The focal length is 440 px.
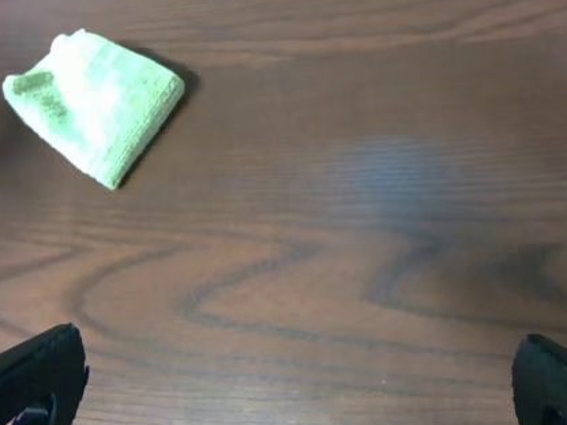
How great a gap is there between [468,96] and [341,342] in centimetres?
21.3

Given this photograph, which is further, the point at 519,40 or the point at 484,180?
the point at 519,40

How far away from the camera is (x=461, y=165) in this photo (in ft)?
1.049

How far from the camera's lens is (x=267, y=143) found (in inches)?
14.43

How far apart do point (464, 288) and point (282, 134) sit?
184 mm

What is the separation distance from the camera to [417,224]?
12.21 inches

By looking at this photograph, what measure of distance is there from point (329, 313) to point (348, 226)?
6.4 cm

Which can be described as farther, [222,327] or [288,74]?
[288,74]

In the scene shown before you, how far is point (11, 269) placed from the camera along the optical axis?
37.8 centimetres

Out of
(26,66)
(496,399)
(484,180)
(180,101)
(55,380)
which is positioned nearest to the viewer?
(55,380)

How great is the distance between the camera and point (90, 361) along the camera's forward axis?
1.074 feet

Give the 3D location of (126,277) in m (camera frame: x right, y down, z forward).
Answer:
(-0.122, 0.050, 0.348)

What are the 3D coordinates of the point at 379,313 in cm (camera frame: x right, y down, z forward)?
(6.4, 6.7, 29.2)

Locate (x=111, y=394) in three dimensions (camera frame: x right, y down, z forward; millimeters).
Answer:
(-120, 127, 314)

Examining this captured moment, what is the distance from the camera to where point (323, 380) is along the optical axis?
28.4 cm

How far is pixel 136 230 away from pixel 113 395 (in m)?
0.123

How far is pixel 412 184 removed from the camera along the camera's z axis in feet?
1.059

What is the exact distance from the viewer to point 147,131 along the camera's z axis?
0.379 m

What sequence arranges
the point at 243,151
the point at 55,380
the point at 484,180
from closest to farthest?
the point at 55,380 → the point at 484,180 → the point at 243,151

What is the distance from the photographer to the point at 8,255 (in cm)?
38.4

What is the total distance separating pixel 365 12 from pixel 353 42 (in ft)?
0.122

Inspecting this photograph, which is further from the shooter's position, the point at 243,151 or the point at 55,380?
the point at 243,151

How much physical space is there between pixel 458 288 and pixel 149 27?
1.286ft
